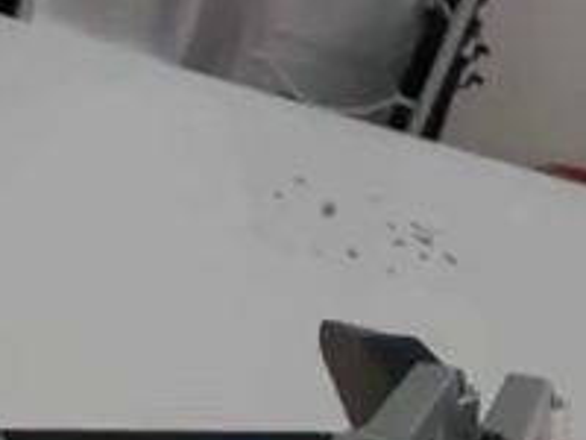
pixel (540, 362) depth estimate:
49.9 cm.
pixel (10, 203) depth estimate:
44.6 cm.
pixel (60, 24) depth estimate:
161.6 cm.
pixel (42, 262) depth estimate:
41.7 cm.
pixel (581, 13) depth estimate:
207.0 cm.
